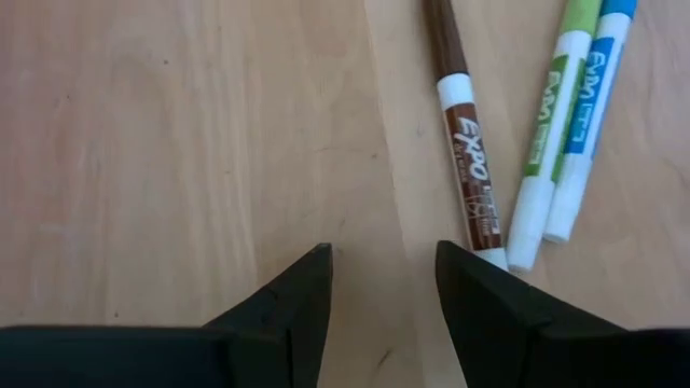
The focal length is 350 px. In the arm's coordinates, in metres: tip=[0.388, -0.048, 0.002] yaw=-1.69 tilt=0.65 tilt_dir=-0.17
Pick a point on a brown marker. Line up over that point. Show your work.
Brown marker: pixel (456, 95)
Where the gripper would land: (380, 256)
Error right in the image ≈ 0.027 m
Error up in the image ≈ 0.054 m
Image right, in the arm's axes = (cos(yaw), sin(yaw)) = (cos(-1.69), sin(-1.69)) = (-0.119, -0.993)
Image up, in the arm's axes = (-sin(yaw), cos(yaw)) = (0.993, -0.119)
Move = error right × image right + error up × image up = 0.027 × (-0.119, -0.993) + 0.054 × (0.993, -0.119) = (0.050, -0.033) m
Target = tip + move = (0.388, -0.048) + (0.050, -0.033) = (0.438, -0.081) m
Distance to move = √(0.050² + (-0.033)²) = 0.060 m
Lined up to begin with (within 0.02 m)? 0.060 ≥ 0.02, so no
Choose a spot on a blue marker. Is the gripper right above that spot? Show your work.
Blue marker: pixel (602, 47)
Where the gripper would land: (380, 256)
Error right in the image ≈ 0.079 m
Error up in the image ≈ 0.072 m
Image right, in the arm's axes = (cos(yaw), sin(yaw)) = (cos(-1.69), sin(-1.69)) = (-0.119, -0.993)
Image up, in the arm's axes = (-sin(yaw), cos(yaw)) = (0.993, -0.119)
Move = error right × image right + error up × image up = 0.079 × (-0.119, -0.993) + 0.072 × (0.993, -0.119) = (0.062, -0.087) m
Target = tip + move = (0.388, -0.048) + (0.062, -0.087) = (0.450, -0.135) m
Distance to move = √(0.062² + (-0.087)²) = 0.107 m
Lined up (within 0.02 m)? 0.107 ≥ 0.02, so no
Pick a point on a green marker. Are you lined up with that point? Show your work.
Green marker: pixel (578, 26)
Where the gripper would land: (380, 256)
Error right in the image ≈ 0.073 m
Error up in the image ≈ 0.081 m
Image right, in the arm's axes = (cos(yaw), sin(yaw)) = (cos(-1.69), sin(-1.69)) = (-0.119, -0.993)
Image up, in the arm's axes = (-sin(yaw), cos(yaw)) = (0.993, -0.119)
Move = error right × image right + error up × image up = 0.073 × (-0.119, -0.993) + 0.081 × (0.993, -0.119) = (0.072, -0.082) m
Target = tip + move = (0.388, -0.048) + (0.072, -0.082) = (0.460, -0.130) m
Distance to move = √(0.072² + (-0.082)²) = 0.109 m
Lined up (within 0.02 m)? 0.109 ≥ 0.02, so no
